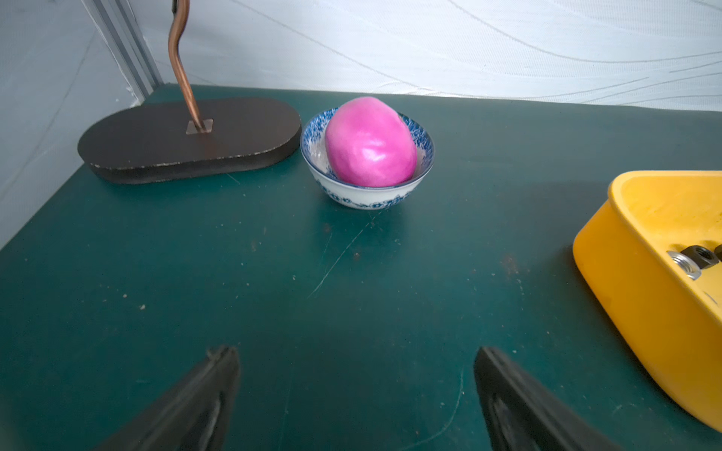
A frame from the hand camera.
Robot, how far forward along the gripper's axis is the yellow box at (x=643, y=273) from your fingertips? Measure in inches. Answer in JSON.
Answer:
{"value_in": 2.5}
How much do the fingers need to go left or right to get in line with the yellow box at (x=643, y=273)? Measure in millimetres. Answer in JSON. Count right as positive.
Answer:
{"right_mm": 178}
